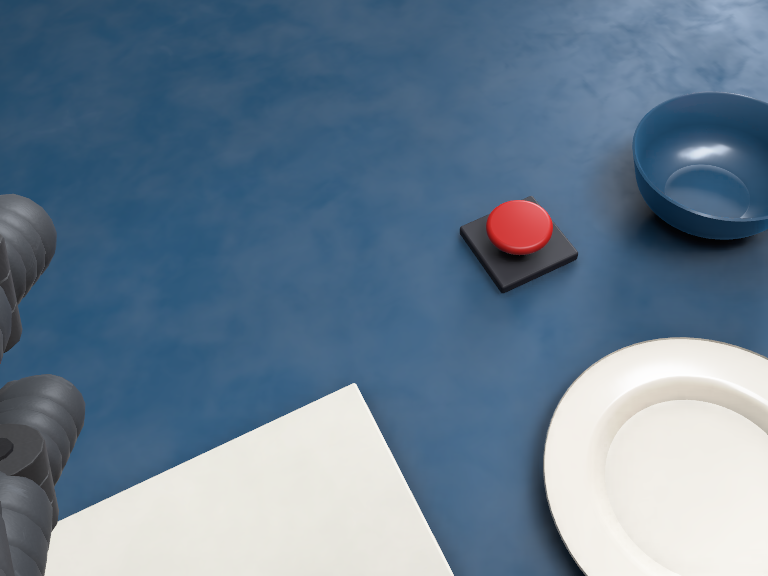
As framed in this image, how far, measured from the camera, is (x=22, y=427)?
5.01 inches

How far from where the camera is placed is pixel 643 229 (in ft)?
1.742

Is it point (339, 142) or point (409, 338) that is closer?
point (409, 338)

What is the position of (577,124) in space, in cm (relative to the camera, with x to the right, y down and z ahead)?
(15.6, -13.2, 59.4)

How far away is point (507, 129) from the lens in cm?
59.8

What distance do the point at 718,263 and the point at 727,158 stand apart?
91mm

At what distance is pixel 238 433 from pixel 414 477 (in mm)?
116

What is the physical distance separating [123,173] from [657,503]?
1.543 feet

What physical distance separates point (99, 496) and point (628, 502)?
1.041 feet

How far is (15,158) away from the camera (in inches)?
24.85

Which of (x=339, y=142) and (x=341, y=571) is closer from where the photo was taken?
(x=341, y=571)

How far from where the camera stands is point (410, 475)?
44.5cm

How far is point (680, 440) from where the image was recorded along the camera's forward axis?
17.21 inches

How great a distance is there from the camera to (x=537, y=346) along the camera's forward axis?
486mm

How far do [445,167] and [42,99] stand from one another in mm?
379

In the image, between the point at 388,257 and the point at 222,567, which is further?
the point at 388,257

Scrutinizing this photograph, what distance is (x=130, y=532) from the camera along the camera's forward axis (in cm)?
42.7

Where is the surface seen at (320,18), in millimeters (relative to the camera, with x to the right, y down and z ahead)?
(-60, -257, 701)

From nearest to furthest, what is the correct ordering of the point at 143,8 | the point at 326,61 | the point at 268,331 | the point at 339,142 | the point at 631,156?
the point at 268,331, the point at 631,156, the point at 339,142, the point at 326,61, the point at 143,8

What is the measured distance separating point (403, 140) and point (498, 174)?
8.5cm

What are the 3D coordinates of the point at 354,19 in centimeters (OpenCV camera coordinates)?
(-2.8, -25.4, 69.6)

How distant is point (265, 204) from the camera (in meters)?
0.577

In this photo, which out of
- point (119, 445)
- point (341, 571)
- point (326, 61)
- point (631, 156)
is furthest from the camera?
point (326, 61)
